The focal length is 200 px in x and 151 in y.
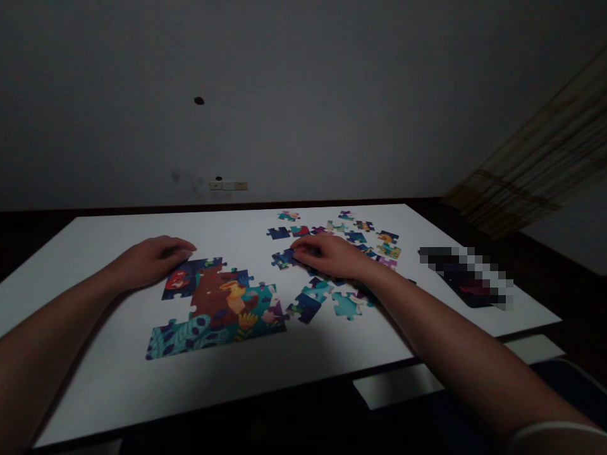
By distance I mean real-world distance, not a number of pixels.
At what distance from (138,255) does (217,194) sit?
1.159 meters

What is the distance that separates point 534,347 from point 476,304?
0.530 meters

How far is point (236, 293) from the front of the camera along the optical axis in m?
0.322

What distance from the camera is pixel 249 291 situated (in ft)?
1.081

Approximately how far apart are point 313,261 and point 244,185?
4.056 ft

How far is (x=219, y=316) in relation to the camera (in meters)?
0.290

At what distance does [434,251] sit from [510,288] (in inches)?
5.38

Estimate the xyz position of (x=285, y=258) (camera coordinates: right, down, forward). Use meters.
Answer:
(-0.036, 0.082, 0.388)

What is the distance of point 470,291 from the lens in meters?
0.378

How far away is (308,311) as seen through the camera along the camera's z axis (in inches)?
12.31

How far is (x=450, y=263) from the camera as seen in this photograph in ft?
1.365

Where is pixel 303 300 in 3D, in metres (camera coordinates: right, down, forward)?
(-0.001, 0.160, 0.329)

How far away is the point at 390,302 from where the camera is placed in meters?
0.299

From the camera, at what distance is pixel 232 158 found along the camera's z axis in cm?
130.7

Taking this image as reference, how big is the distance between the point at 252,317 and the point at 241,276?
0.092 meters

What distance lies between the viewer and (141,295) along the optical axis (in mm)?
302

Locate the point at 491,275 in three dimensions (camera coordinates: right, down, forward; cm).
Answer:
(35.2, 11.8, 38.8)
